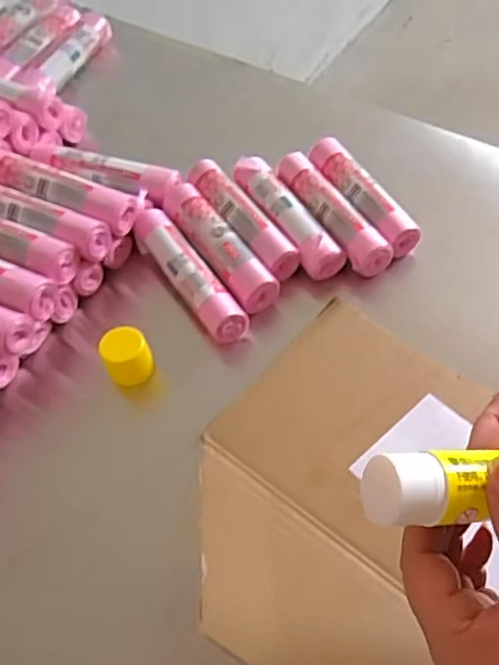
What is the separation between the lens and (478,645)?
19.9cm

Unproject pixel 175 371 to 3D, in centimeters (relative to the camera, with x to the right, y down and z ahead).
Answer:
(-5.8, 3.4, 50.5)

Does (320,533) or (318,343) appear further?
(318,343)

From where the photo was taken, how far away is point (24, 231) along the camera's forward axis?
1.458ft

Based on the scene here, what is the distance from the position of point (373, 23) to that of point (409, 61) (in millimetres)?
228

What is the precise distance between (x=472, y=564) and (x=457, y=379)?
15.4cm

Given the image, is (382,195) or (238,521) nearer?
(238,521)

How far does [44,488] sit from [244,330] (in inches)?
7.48

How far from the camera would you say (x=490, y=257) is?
468 mm

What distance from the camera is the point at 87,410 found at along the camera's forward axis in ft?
1.578

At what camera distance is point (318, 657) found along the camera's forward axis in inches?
11.62

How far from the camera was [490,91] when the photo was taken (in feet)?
4.596

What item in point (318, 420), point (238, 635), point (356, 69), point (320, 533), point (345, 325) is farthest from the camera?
point (356, 69)

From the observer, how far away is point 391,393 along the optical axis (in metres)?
0.397

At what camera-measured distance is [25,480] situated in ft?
1.495

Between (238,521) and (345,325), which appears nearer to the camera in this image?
(238,521)

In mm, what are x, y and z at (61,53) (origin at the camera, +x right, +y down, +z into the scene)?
(-170, -255, 625)

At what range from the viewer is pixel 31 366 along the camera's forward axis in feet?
1.487

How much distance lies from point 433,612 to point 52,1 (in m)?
0.698

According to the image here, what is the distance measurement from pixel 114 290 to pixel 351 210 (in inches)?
7.68

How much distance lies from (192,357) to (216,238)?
10.6 centimetres

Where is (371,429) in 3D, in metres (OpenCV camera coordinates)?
(0.079, 0.063, 0.382)

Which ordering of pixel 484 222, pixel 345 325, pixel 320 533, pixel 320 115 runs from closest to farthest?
pixel 320 533 < pixel 345 325 < pixel 484 222 < pixel 320 115
